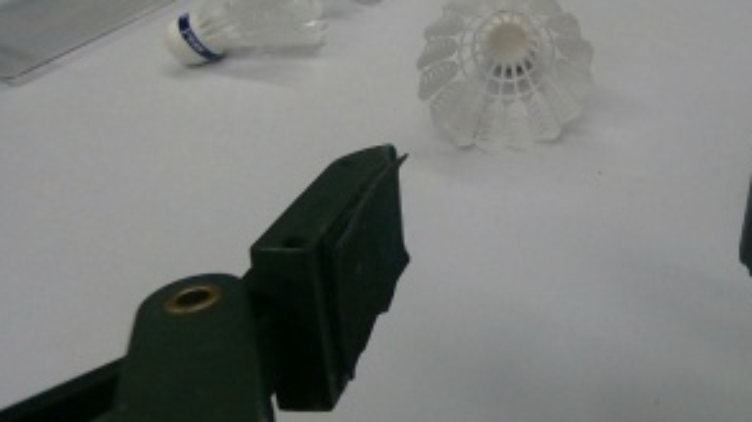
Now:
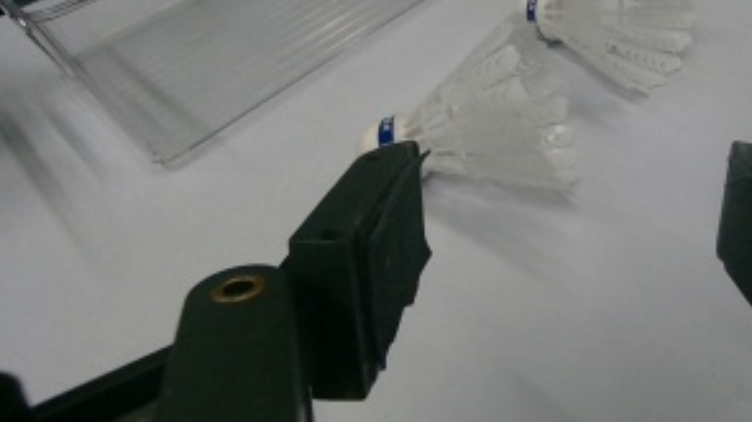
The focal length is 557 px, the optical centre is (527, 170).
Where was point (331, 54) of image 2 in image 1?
[154, 11]
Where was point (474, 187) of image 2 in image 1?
[254, 59]
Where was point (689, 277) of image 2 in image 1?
[383, 75]
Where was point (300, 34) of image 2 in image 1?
[128, 3]
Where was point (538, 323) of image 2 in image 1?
[284, 106]
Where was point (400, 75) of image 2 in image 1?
hidden
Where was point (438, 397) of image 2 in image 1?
[213, 144]
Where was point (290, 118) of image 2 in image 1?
[117, 46]
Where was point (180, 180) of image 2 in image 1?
[21, 87]
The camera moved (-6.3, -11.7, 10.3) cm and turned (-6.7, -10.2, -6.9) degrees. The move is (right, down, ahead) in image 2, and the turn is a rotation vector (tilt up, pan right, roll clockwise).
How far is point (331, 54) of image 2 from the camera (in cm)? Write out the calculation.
Same point in image 1: (154, 11)
Lens distortion: small
With the camera's turn undone = (154, 11) rotated by (6.7, 10.2, 6.9) degrees = (295, -80)
Disparity in y = -80 - 54 = -134 px
Pixels from centre = -80 - 170 = -250 px
Depth = (focal length · move down - pixels from centre · move ahead) / disparity = (557 · (-11.7) - (-250) · 10.3) / (-134) = (-6516.9 - (-2575)) / (-134) = -3941.9 / (-134) = 29.4 cm
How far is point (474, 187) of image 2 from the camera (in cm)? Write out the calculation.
Same point in image 1: (254, 59)
Lens distortion: small
With the camera's turn undone = (254, 59) rotated by (6.7, 10.2, 6.9) degrees = (380, -26)
Disparity in y = -26 - 187 = -213 px
Pixels from centre = -26 - 170 = -196 px
Depth = (focal length · move down - pixels from centre · move ahead) / disparity = (557 · (-11.7) - (-196) · 10.3) / (-213) = (-6516.9 - (-2018.8)) / (-213) = -4498.1 / (-213) = 21.1 cm
